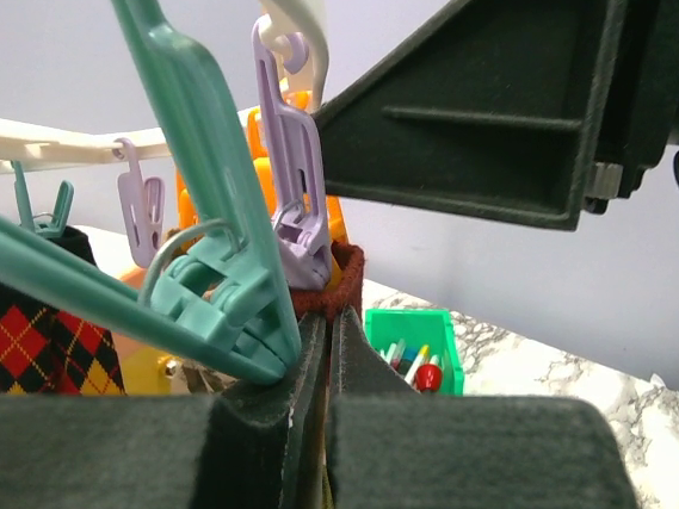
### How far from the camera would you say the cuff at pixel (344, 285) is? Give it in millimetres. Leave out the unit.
147

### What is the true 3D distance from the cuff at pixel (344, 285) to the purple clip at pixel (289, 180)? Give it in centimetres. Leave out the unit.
3.7

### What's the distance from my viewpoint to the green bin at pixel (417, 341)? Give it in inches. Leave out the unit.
26.9

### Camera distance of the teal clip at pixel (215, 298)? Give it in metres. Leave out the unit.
0.097

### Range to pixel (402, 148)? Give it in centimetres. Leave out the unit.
12.6

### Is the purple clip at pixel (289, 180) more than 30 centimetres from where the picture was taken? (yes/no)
no

